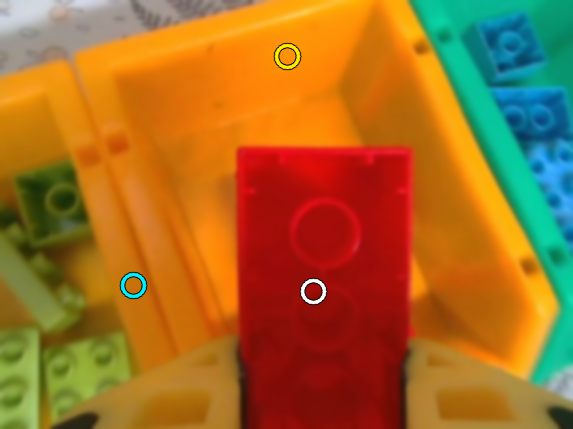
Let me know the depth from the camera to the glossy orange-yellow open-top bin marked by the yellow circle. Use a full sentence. The range from the camera to the glossy orange-yellow open-top bin marked by the yellow circle is 178 mm.
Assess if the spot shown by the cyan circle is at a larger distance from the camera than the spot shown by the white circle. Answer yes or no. Yes.
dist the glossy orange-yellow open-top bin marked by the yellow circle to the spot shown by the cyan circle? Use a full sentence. The segment joining the glossy orange-yellow open-top bin marked by the yellow circle and the spot shown by the cyan circle has a length of 108 mm.
